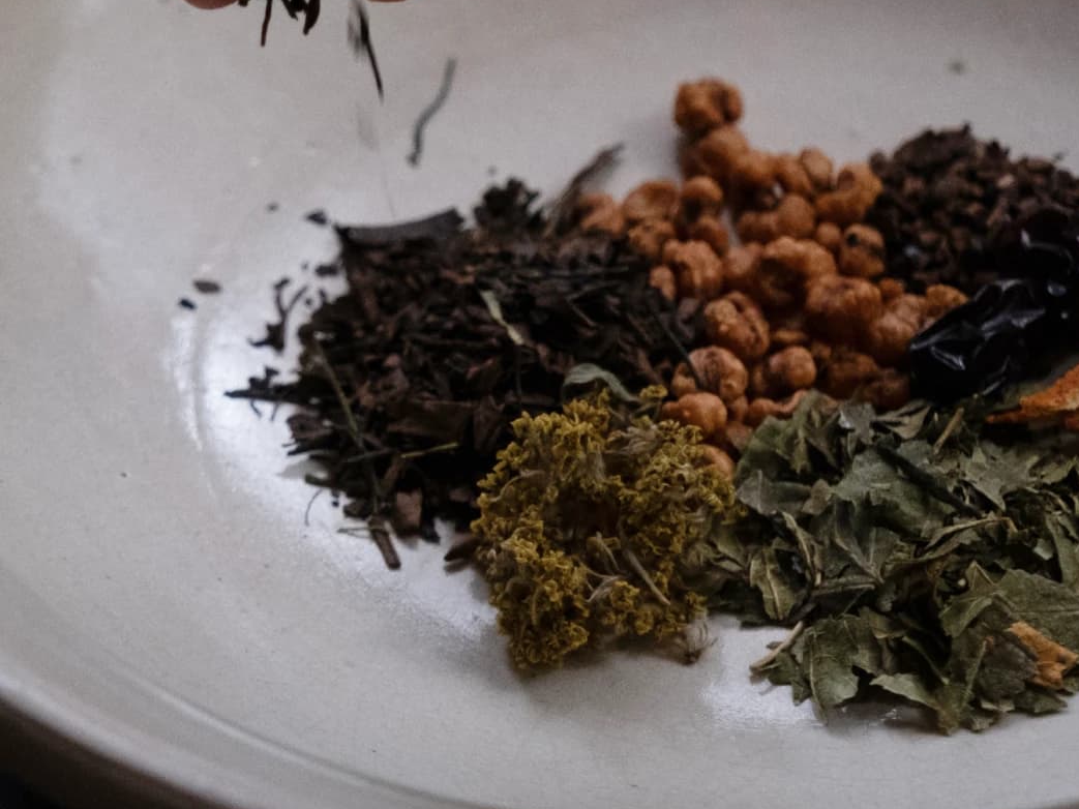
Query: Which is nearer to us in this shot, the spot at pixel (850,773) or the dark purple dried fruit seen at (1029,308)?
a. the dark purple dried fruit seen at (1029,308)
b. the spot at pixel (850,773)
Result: b
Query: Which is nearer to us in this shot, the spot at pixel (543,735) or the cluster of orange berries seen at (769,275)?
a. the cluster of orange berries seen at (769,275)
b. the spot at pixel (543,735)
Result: b
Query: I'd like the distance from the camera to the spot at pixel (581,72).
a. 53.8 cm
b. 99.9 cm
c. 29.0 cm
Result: a
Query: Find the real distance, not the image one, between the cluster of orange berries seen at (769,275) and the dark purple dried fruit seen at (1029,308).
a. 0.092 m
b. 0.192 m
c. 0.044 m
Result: c
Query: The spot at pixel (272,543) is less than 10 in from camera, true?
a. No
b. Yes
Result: a
